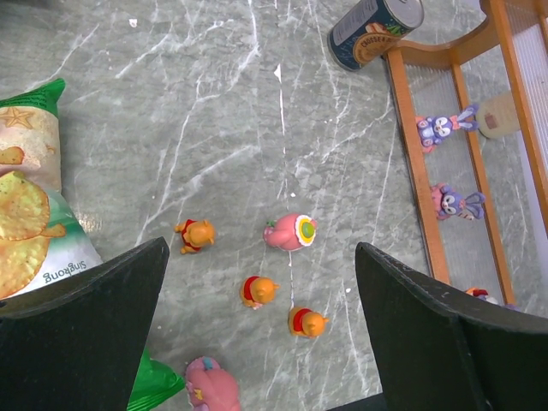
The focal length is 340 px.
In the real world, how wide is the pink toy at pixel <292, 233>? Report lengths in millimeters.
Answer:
39mm
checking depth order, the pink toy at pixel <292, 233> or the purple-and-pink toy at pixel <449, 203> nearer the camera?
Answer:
the pink toy
